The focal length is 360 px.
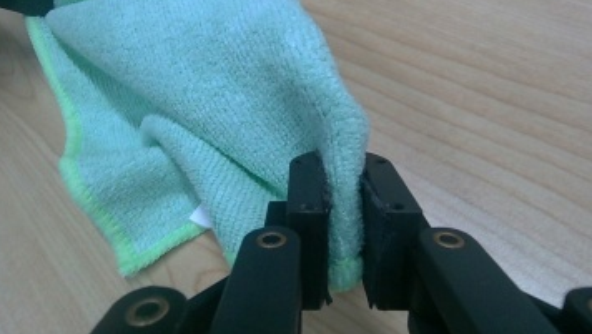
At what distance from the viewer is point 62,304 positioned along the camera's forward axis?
14.2 centimetres

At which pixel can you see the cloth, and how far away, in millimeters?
[205, 87], 126 millimeters

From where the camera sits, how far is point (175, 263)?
124 millimetres

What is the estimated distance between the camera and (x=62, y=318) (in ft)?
0.455

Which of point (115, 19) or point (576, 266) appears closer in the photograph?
point (576, 266)

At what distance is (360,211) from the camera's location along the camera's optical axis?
3.43 inches

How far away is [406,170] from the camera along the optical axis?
133 millimetres

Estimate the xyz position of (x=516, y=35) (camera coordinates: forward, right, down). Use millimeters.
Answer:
(151, 95, -57)

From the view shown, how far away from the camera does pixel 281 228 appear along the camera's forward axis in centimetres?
7.3

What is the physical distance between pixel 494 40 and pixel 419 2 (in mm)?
44

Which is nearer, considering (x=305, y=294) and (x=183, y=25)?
(x=305, y=294)

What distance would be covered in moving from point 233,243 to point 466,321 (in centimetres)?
7.1

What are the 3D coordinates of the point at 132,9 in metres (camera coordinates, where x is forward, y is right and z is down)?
(0.156, -0.071, -0.068)

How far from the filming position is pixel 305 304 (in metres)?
0.077

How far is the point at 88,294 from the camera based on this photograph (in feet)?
0.462

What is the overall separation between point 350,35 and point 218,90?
0.277ft

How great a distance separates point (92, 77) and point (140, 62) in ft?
0.201

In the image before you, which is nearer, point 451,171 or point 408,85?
point 451,171
